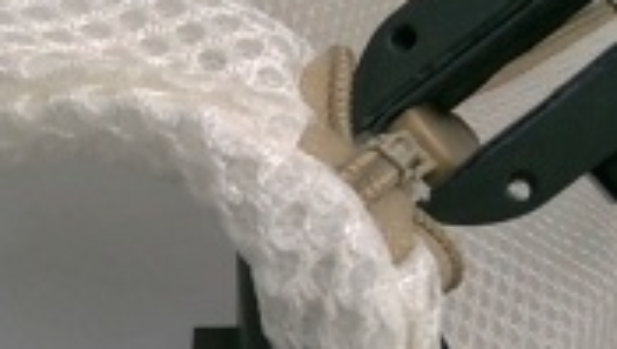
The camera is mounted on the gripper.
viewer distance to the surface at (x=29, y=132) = 0.079 meters.
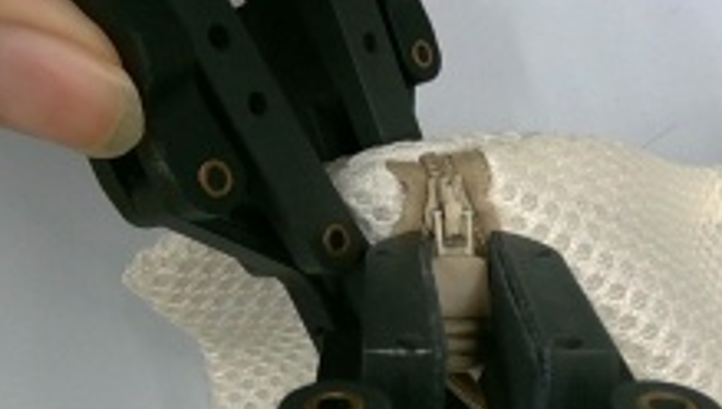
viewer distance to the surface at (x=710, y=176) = 0.171 meters.
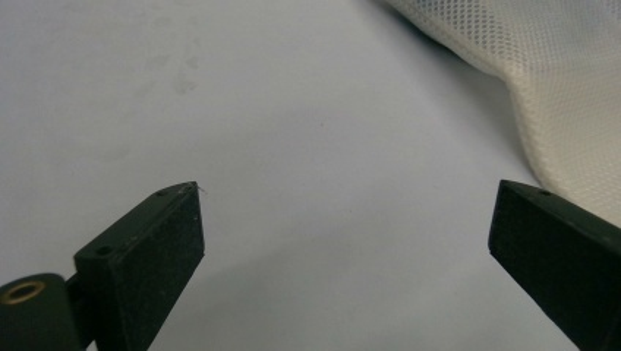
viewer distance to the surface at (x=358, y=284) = 0.130 meters.
